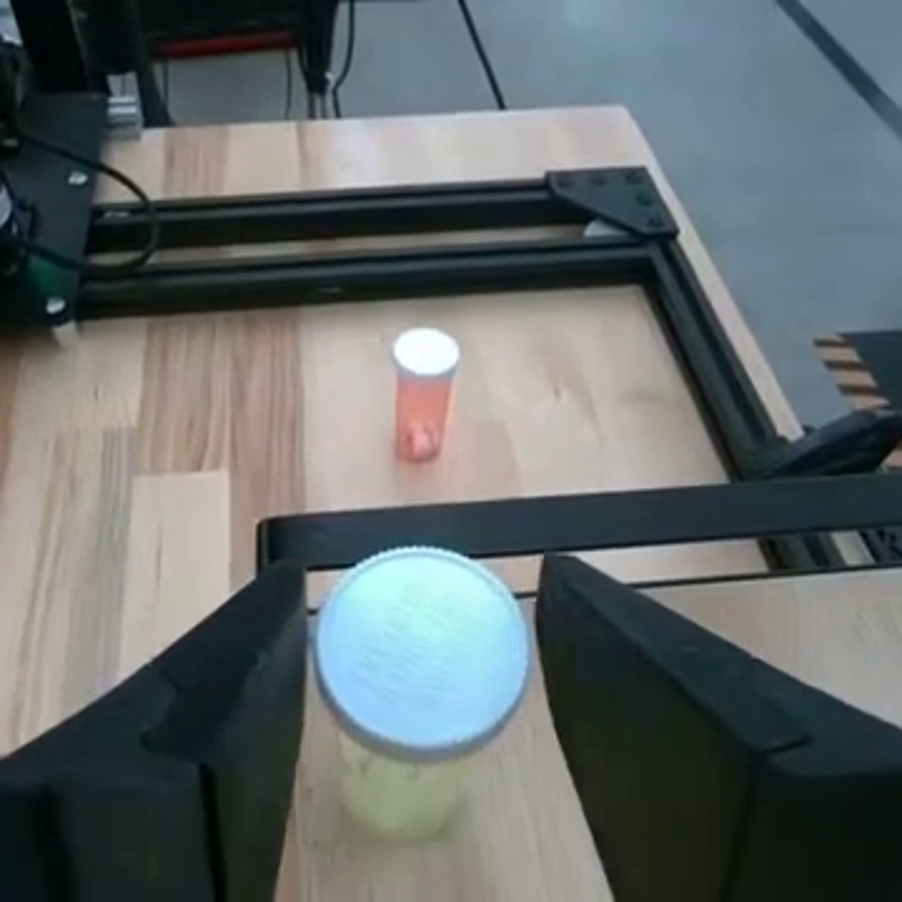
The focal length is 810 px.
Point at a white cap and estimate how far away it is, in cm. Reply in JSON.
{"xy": [422, 642], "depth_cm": 9.9}
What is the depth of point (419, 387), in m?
0.334
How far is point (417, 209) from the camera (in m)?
0.460
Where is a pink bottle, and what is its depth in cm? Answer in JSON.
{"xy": [427, 349], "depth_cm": 33.4}
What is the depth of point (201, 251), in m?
0.464
